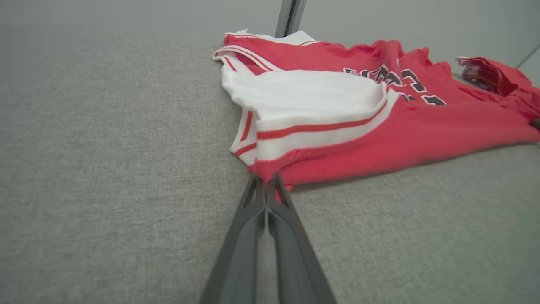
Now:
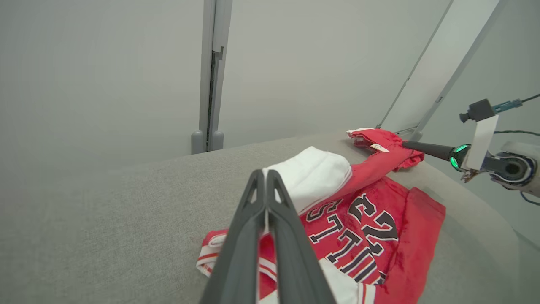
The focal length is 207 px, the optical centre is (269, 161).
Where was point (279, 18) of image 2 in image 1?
out of view
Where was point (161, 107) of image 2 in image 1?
[241, 9]
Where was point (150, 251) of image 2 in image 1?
[203, 67]
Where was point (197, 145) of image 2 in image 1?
hidden
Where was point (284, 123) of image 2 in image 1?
hidden
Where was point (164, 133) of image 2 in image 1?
hidden
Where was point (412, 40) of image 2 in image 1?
out of view
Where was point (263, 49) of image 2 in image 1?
out of view
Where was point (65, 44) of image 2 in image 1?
out of view
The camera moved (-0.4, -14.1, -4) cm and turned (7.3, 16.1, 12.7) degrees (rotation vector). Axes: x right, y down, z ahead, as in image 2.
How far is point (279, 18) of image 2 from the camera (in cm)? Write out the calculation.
Same point in image 1: out of view, so can't triangulate
Estimated depth ≈ 57.5 cm
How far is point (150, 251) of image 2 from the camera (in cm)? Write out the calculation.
Same point in image 1: (203, 67)
Lens distortion: small
Corrected for the turn = (203, 67) rotated by (-7.3, -16.1, -12.7) degrees = (117, 110)
Parallax in y = 110 − 251 = -141 px
Pixels from centre = 110 − 161 = -51 px
Depth = (focal length × move down − pixels from centre × move ahead) ÷ parallax = (207 × (-14.1) − (-51) × (-4)) ÷ (-141) = (-2918.7 − 204) ÷ (-141) = -3122.7 ÷ (-141) = 22.1 cm
